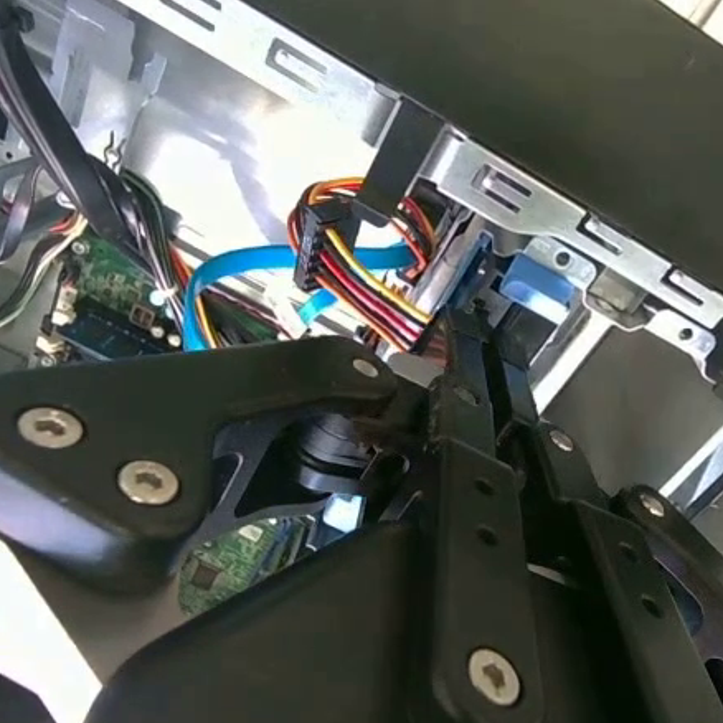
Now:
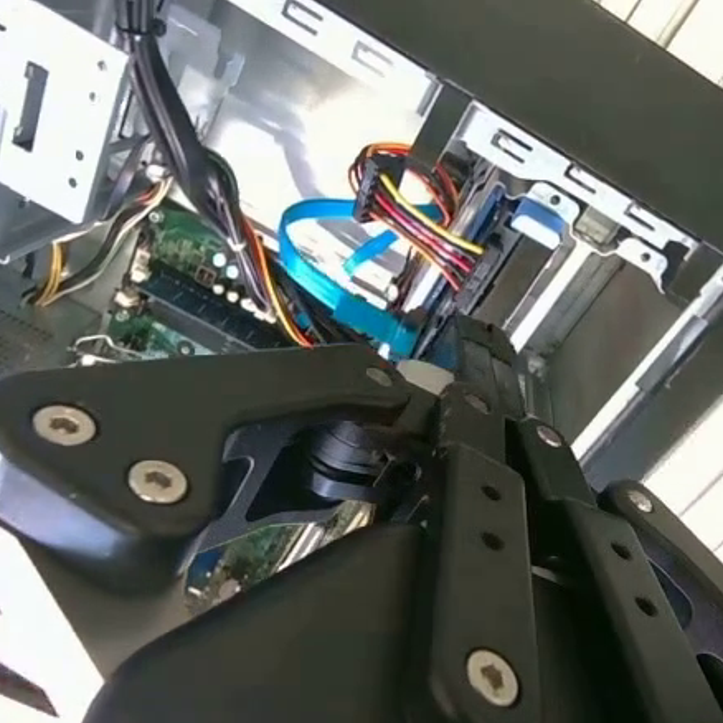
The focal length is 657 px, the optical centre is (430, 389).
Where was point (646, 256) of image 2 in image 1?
[686, 333]
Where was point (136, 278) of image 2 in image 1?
[57, 321]
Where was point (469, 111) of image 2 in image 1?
[441, 139]
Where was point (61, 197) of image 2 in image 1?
out of view
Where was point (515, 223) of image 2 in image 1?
[506, 288]
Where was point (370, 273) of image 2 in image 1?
[336, 311]
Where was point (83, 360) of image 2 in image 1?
hidden
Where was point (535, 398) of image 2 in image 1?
hidden
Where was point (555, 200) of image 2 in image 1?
[562, 259]
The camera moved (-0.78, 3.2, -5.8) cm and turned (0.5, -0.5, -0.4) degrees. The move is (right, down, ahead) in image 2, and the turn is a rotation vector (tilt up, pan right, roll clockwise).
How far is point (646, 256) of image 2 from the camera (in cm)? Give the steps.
Same point in image 1: (686, 333)
Lens distortion: small
Corrected for the turn = (686, 333) rotated by (-0.5, 0.5, 0.4) degrees = (693, 340)
Disparity in y = 340 - 256 = 84 px
Pixels from centre = 340 - 389 = -49 px
Depth = (focal length · move down - pixels from centre · move ahead) / disparity = (657 · 3.2 - (-49) · (-5.8)) / 84 = (2102.4 - 284.2) / 84 = 1818.2 / 84 = 21.6 cm
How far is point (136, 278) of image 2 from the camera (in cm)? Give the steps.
Same point in image 1: (57, 321)
Lens distortion: small
Corrected for the turn = (57, 321) rotated by (-0.5, 0.5, 0.4) degrees = (65, 325)
Disparity in x = 65 - 136 = -71 px
Pixels from centre = 65 - 430 = -365 px
Depth = (focal length · move right - pixels from centre · move ahead) / disparity = (657 · (-0.78) - (-365) · (-5.8)) / (-71) = (-512.46 - 2117) / (-71) = -2629.46 / (-71) = 37.0 cm
